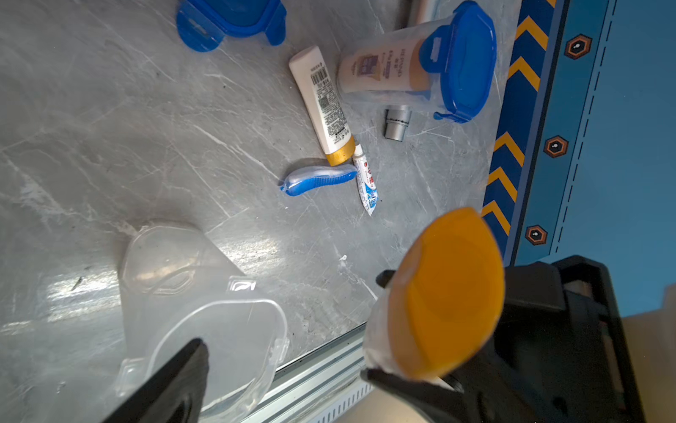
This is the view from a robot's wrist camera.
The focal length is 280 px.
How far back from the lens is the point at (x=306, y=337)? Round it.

40 cm from the camera.

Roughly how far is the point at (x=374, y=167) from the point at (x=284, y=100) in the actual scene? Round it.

17 cm

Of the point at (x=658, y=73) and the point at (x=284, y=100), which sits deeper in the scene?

Farther: the point at (x=658, y=73)

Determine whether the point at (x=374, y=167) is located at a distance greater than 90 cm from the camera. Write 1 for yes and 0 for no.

0

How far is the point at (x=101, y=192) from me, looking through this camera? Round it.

Approximately 21 cm.

